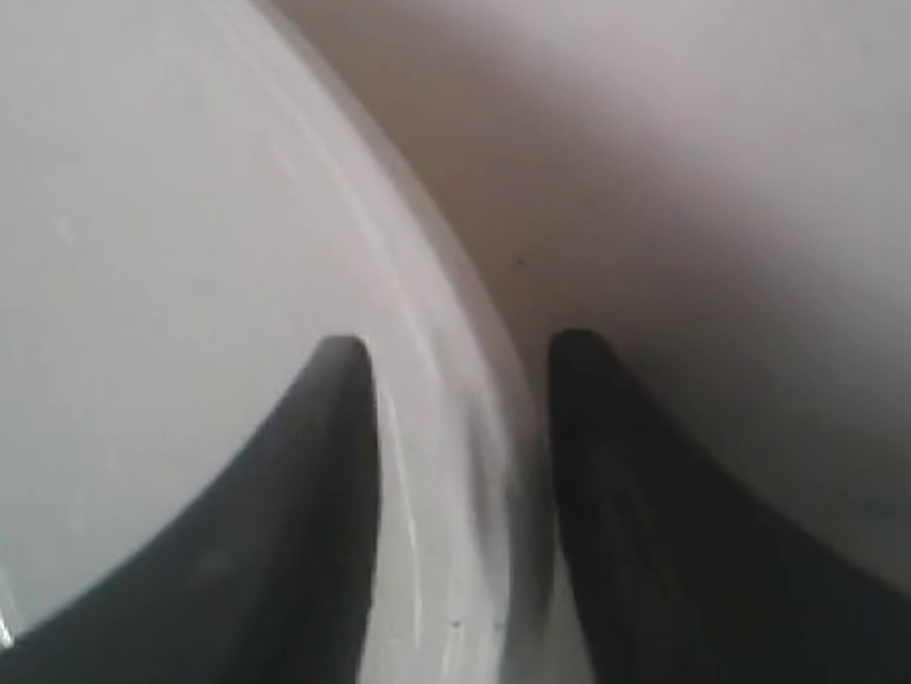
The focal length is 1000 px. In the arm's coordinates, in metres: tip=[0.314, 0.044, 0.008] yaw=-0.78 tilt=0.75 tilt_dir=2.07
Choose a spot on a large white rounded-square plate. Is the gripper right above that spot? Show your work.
Large white rounded-square plate: at (102, 264)
Going straight down, the gripper lands at: (528, 441)
Error right in the image ≈ -0.101 m
Error up in the image ≈ 0.007 m
Image right, in the arm's axes = (cos(yaw), sin(yaw)) = (cos(-0.78), sin(-0.78)) = (0.711, -0.703)
Image up, in the arm's axes = (-sin(yaw), cos(yaw)) = (0.703, 0.711)
Move = error right * image right + error up * image up = -0.101 * (0.711, -0.703) + 0.007 * (0.703, 0.711) = (-0.067, 0.076) m
Goal = tip + move = (0.314, 0.044) + (-0.067, 0.076) = (0.247, 0.120) m
Length of the move = sqrt((-0.067)^2 + 0.076^2) = 0.101 m
Lined up (within 0.02 m)? 0.101 >= 0.02, so no
